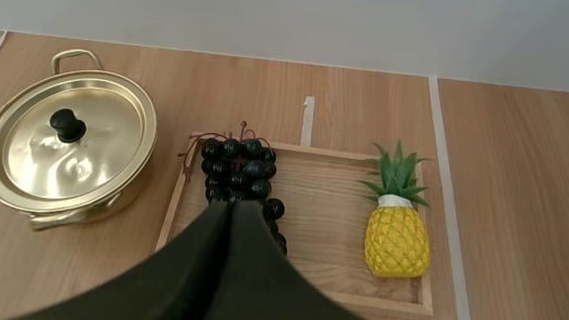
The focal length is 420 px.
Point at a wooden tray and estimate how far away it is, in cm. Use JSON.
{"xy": [323, 226], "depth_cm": 43.0}
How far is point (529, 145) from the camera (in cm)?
50.5
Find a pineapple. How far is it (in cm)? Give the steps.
Location: (397, 243)
Edges: (393, 156), (396, 277)
Apparent size = sqrt((396 - 393)^2 + (277 - 156)^2) = 121 px
Actual size: about 11.3 cm
Distance = focal length * actual size / apparent size = 420 * 11.3 / 121 = 39.2 cm
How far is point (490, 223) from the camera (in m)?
0.444
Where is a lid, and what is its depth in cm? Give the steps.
Location: (73, 137)
Edges: (5, 202), (132, 81)
Apparent size = sqrt((132 - 5)^2 + (202 - 81)^2) = 175 px
Actual size: about 16.5 cm
Distance = focal length * actual size / apparent size = 420 * 16.5 / 175 = 39.6 cm
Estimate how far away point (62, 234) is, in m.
0.428
